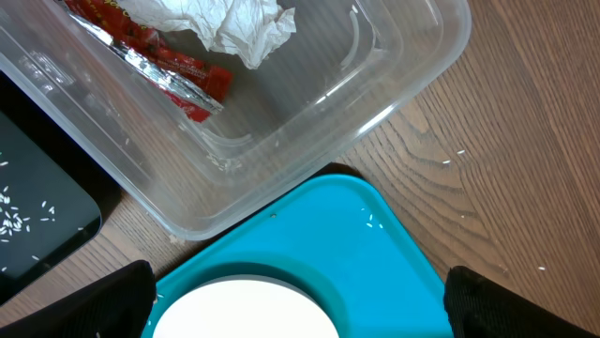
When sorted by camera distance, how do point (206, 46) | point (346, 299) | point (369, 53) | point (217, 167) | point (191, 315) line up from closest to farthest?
point (206, 46), point (369, 53), point (217, 167), point (191, 315), point (346, 299)

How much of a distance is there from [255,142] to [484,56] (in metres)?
0.198

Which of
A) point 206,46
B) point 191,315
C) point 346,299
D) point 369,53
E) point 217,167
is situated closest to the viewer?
point 206,46

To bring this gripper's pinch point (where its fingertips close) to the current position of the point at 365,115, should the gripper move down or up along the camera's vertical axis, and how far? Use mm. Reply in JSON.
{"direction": "up", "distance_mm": 62}

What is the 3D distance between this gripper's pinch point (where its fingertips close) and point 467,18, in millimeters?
131

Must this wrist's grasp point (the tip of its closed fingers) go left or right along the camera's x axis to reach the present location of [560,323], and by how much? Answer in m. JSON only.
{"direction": "right", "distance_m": 0.053}

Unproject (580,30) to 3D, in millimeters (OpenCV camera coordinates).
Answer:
(221, -110, 239)

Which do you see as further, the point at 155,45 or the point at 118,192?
the point at 118,192

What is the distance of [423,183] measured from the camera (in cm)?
27.5

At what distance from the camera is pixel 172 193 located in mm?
270

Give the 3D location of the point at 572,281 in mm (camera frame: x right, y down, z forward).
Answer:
(282, 115, 313)

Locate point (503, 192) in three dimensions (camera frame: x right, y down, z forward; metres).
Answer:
(0.189, 0.021, 0.281)

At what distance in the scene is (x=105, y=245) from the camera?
28.5 cm

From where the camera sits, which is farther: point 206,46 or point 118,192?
point 118,192

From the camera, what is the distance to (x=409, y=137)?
26.2 centimetres

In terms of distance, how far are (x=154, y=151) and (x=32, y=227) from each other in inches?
5.46

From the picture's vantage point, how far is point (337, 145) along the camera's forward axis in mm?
155

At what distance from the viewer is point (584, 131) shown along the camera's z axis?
26.4 cm

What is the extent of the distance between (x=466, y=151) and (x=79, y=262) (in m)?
0.374

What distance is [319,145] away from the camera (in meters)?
0.163

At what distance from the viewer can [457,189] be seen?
0.911ft

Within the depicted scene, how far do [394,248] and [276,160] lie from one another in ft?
0.464

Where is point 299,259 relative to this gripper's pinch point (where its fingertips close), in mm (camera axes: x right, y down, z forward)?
(0, 52, 197)

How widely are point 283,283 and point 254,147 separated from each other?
12.8 cm

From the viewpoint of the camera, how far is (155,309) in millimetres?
300

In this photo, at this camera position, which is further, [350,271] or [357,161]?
[350,271]

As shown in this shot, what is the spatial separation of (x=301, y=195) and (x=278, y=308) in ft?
0.370
